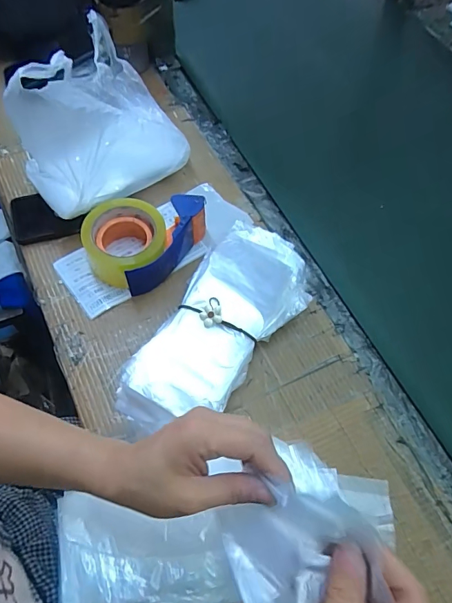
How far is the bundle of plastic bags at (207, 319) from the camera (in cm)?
48.3
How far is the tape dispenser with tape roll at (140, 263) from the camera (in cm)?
53.8
